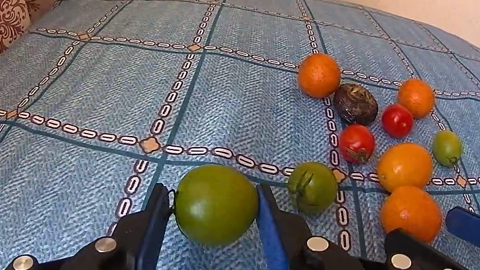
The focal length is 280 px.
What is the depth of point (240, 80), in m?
0.24
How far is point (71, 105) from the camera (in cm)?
20.5
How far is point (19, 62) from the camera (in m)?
0.24
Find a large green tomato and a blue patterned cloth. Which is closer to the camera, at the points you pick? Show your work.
Large green tomato: at (216, 205), depth ≈ 10.2 cm
Blue patterned cloth: at (76, 137), depth ≈ 18.5 cm
Comparison: 10.2 < 18.5
Closer to the camera: large green tomato
